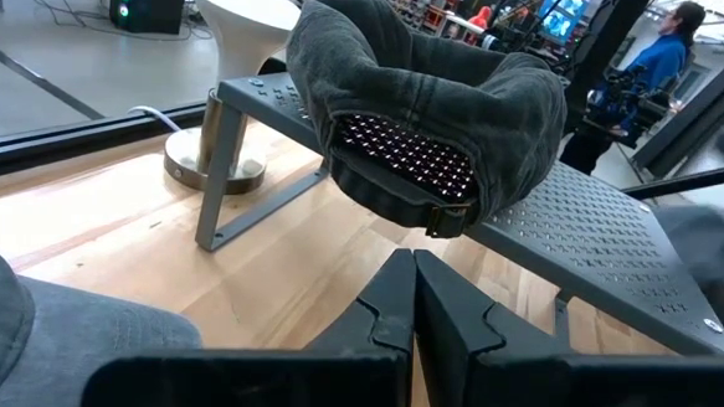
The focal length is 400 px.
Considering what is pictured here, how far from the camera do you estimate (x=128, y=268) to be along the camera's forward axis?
0.947 ft

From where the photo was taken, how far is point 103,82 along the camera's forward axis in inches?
91.77

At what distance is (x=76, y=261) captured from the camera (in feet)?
0.914

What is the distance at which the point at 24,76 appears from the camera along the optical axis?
2.116 metres

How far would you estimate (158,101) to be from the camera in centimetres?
237.6

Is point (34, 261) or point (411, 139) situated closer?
point (411, 139)

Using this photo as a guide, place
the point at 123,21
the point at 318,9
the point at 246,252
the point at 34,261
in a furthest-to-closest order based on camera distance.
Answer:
the point at 123,21, the point at 246,252, the point at 34,261, the point at 318,9

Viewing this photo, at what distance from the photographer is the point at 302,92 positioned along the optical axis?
215 mm

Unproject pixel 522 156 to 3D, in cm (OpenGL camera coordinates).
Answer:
(7.7, 2.2, -19.0)

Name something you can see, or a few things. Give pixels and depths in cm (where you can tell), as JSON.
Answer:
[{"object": "person", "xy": [668, 51]}, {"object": "stand", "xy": [594, 225], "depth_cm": 27.9}]

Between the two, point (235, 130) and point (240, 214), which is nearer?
point (235, 130)

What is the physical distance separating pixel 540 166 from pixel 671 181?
2.193 ft

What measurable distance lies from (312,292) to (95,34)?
3334mm

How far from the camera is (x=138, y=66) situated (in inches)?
104.55

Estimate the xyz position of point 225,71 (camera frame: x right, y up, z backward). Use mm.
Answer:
(-120, 116, -355)

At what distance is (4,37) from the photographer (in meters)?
2.347

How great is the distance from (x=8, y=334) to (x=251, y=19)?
251 mm
